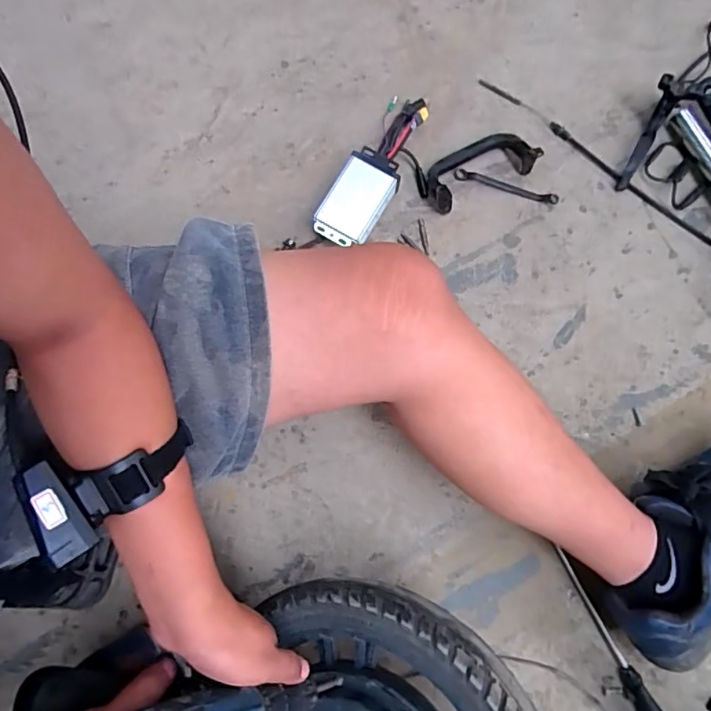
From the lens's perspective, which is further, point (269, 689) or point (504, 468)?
point (504, 468)

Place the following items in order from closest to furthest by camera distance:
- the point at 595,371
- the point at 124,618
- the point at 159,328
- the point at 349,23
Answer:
the point at 159,328
the point at 124,618
the point at 595,371
the point at 349,23

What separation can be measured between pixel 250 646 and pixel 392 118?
0.635 m

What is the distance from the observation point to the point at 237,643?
0.383 meters

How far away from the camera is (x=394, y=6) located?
74.6 cm

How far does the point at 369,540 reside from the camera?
623mm

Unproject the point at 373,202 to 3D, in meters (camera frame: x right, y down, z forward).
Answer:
(0.022, -0.192, 0.662)

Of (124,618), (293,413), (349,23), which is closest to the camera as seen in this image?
(293,413)

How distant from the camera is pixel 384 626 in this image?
1.556 feet

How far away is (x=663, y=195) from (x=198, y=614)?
0.732 m

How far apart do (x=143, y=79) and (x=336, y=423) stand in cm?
52.6

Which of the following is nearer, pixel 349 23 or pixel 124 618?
pixel 124 618

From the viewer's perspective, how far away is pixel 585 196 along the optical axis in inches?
27.81

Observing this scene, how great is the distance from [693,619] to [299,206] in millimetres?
626

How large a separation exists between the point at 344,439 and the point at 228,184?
36.4cm

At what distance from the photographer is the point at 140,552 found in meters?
0.371

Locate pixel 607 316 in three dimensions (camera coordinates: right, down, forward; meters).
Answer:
(0.323, -0.050, 0.675)

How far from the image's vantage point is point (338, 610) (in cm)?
49.5

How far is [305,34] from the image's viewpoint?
729mm

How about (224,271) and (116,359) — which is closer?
(116,359)

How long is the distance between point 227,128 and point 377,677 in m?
0.662

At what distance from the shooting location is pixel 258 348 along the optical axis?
1.325 feet

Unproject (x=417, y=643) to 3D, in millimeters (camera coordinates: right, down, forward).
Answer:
(53, 250, 458)
